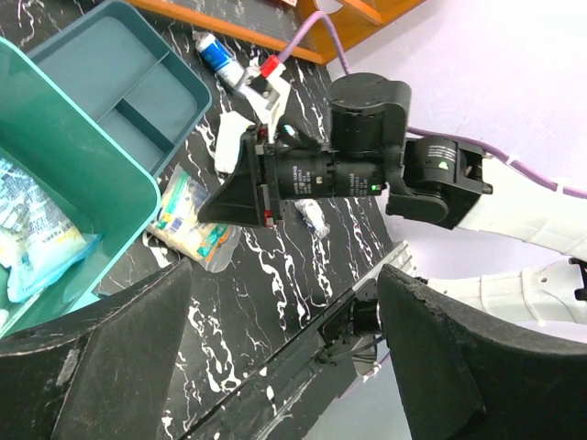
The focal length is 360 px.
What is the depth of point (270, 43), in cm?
60.9
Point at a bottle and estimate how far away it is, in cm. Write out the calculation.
Pixel: (227, 68)
Edge pixels: (209, 64), (226, 49)
Size in pixels = √((226 − 209)² + (64 − 49)²) = 23 px
Actual size ≈ 3.2 cm
Distance = focal length × actual size / size in pixels = 360 × 3.2 / 23 = 50.1 cm
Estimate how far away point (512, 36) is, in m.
0.601
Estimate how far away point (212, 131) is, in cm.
49.6
